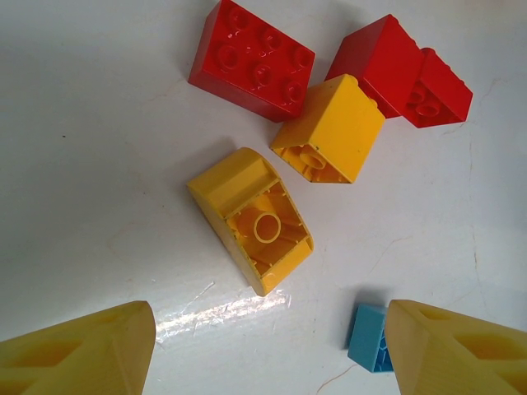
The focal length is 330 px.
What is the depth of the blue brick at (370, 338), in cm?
17.7
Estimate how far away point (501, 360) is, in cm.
6.0
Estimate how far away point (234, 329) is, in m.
0.156
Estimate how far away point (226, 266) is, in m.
0.152
